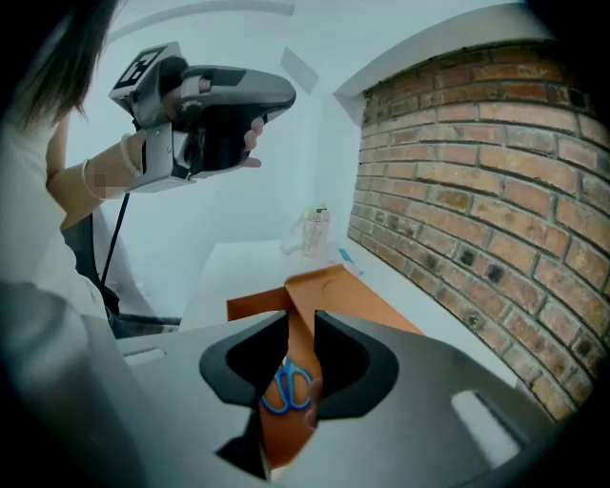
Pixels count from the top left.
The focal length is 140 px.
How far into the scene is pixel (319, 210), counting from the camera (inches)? I'd say 16.8 in.
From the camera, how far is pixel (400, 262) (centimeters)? Roughly 42.1 cm from the viewpoint.
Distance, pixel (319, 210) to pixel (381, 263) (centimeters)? I'd say 30.2 cm.
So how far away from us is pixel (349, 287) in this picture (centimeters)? 26.0 cm from the camera.
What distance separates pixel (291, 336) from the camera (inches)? Looks like 8.7 in.
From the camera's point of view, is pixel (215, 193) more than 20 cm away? Yes
